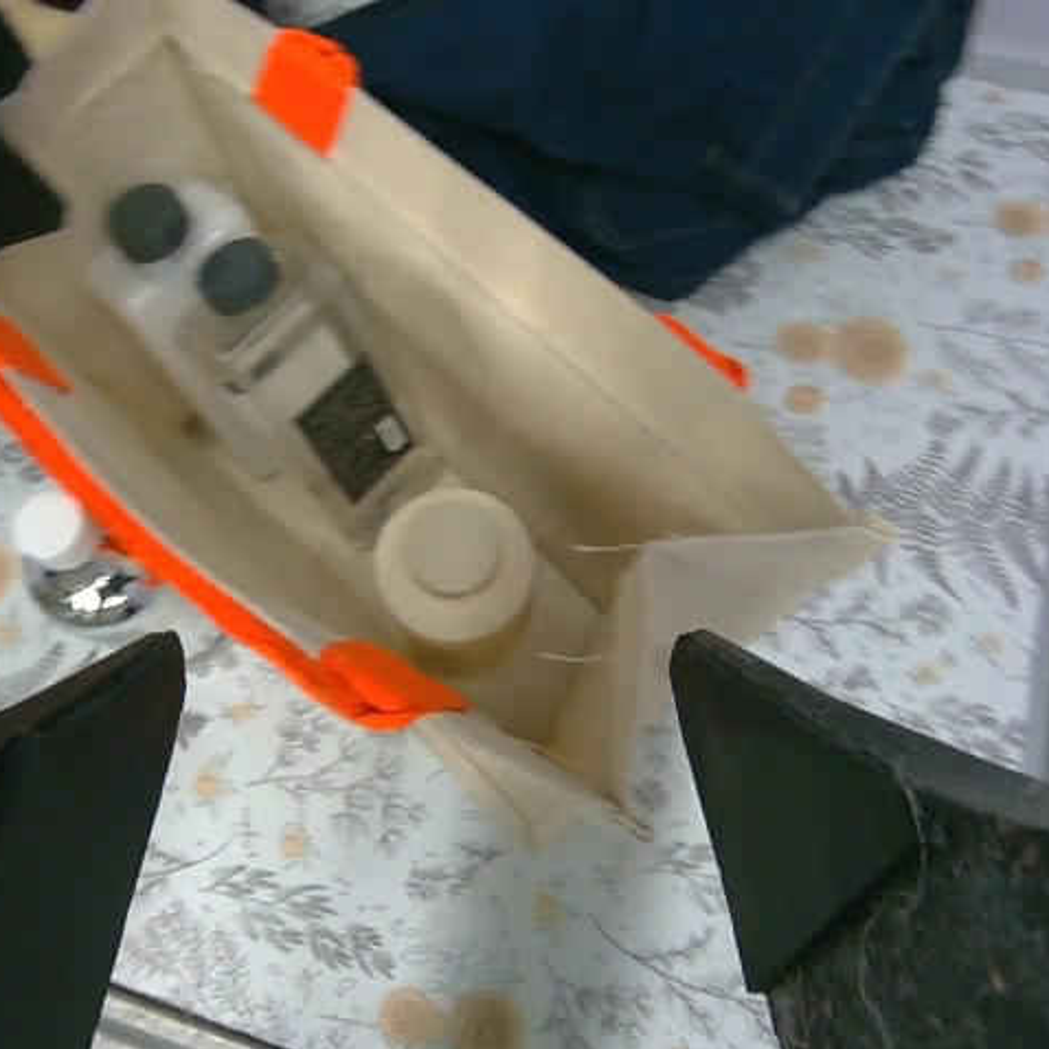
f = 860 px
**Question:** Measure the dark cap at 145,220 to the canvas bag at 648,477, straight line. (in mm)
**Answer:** ~242 mm

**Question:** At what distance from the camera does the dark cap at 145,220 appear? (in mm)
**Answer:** ~371 mm

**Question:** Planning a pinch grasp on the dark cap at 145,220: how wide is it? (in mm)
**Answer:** ~33 mm

